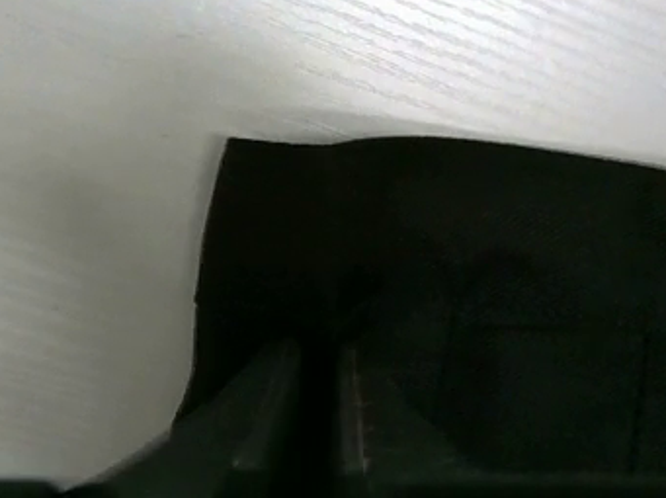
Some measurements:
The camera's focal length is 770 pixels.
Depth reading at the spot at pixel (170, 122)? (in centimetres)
14.7
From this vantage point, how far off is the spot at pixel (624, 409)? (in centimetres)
15.7
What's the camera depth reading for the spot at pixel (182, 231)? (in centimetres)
15.3
